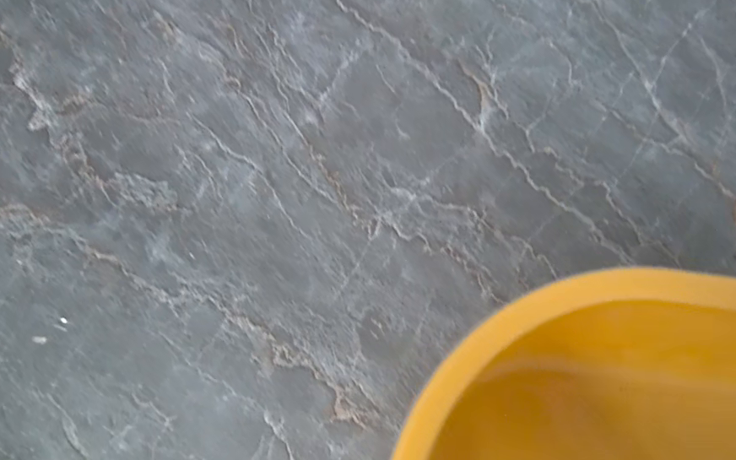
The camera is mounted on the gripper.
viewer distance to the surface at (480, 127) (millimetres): 185
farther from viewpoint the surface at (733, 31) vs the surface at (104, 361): surface at (733, 31)
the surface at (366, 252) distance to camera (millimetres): 175
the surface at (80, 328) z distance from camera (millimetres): 165
